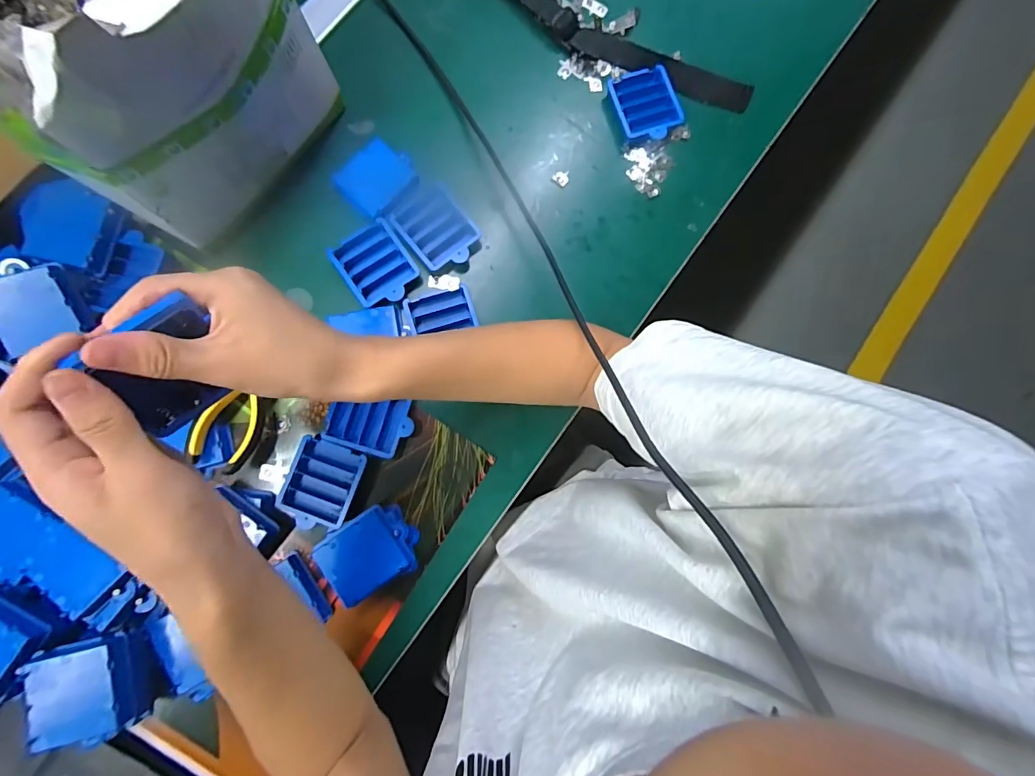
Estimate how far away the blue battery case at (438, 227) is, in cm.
47.1
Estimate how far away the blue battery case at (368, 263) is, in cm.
46.0
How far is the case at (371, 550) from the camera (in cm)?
42.3
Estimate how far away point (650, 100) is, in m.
0.492
